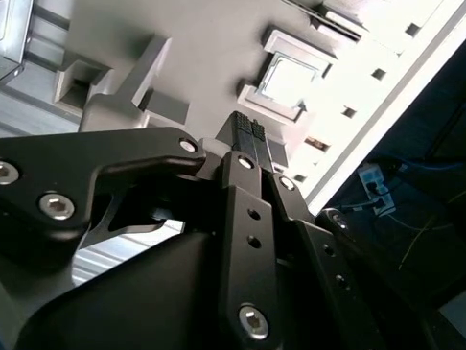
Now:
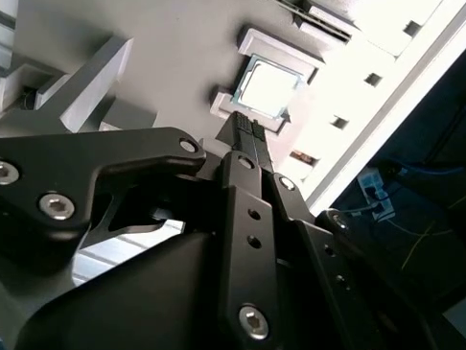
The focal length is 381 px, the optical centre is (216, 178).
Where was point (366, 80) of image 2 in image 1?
[373, 74]
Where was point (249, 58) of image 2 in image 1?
[273, 54]
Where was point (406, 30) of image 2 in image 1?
[407, 31]
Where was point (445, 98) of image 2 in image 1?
[444, 96]
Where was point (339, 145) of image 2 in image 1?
[348, 133]
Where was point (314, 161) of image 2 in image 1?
[326, 147]
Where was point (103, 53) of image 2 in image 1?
[151, 50]
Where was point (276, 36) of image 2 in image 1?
[296, 37]
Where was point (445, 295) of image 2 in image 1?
[444, 289]
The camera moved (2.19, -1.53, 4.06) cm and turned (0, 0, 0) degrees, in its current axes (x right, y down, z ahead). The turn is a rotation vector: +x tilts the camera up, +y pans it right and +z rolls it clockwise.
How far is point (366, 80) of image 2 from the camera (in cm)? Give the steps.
Match in image 1: (373, 74)
Lens distortion: small
Corrected for the turn = (373, 74) rotated by (0, 0, 0) degrees = (373, 74)
Disparity in x = 373 - 366 = 7 px, too small to triangulate
Depth ≈ 27.8 cm
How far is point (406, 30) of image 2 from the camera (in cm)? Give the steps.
Match in image 1: (407, 31)
Lens distortion: small
Corrected for the turn = (407, 31) rotated by (0, 0, 0) degrees = (407, 31)
Disparity in x = 407 - 406 = 1 px, too small to triangulate
Depth ≈ 25.5 cm
